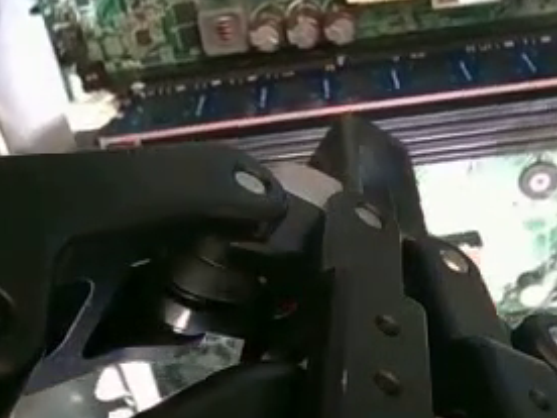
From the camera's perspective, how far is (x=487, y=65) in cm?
18.2

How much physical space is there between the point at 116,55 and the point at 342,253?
120 millimetres

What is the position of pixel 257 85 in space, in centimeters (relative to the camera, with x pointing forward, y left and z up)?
(19.2, 0.5, 3.0)

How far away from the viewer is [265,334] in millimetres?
109

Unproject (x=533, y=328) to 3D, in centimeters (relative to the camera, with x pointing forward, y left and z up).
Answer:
(11.4, -3.7, -1.7)

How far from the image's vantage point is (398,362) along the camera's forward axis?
8.5 cm

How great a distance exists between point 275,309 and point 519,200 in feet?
0.448

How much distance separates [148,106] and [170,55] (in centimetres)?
1.9

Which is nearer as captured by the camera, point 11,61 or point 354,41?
point 354,41

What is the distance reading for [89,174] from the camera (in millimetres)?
96

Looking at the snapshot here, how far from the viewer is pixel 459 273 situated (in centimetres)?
11.9

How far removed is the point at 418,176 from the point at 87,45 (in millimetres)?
95

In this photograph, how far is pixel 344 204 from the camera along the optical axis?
0.123 m

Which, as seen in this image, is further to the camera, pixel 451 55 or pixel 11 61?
pixel 11 61

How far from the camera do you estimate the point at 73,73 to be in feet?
0.682

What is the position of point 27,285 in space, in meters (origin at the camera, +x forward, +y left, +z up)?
(0.076, 0.023, -0.007)

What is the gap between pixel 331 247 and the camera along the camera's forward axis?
4.29 inches

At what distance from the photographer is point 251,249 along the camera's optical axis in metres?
0.107

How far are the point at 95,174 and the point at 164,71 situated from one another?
0.376 feet

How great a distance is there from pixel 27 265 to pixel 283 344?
3.5 centimetres
